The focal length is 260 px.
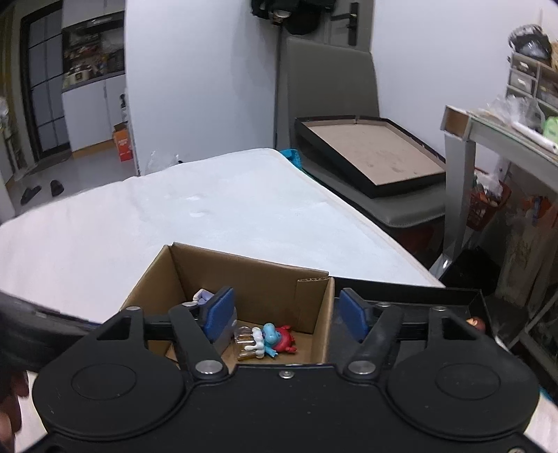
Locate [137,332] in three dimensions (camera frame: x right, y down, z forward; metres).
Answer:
(-0.047, 0.033, 0.068)

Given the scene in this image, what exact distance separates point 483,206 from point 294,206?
0.40 metres

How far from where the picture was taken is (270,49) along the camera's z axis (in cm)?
130.8

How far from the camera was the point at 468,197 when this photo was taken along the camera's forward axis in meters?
0.39

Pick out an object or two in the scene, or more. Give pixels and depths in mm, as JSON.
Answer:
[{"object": "black-framed board", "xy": [377, 153], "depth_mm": 685}, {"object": "orange carton", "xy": [124, 146], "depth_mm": 1707}, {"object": "grey chair", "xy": [349, 105], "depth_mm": 805}]

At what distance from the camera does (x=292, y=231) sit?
1.336 feet

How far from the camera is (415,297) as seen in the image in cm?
27.9

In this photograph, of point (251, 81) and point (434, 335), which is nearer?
point (434, 335)

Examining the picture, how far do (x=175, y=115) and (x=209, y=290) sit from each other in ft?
4.51

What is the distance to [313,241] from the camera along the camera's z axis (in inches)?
15.30

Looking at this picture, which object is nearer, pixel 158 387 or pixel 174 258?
pixel 158 387

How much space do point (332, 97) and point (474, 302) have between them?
0.73m

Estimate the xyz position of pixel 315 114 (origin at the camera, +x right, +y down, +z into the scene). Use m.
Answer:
(0.091, -0.356, 0.754)

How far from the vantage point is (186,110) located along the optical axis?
130.0 centimetres

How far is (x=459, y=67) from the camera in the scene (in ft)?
1.75

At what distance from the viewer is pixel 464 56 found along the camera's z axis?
0.50m

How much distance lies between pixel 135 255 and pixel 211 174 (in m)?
0.28

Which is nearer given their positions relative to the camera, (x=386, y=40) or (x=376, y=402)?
(x=376, y=402)
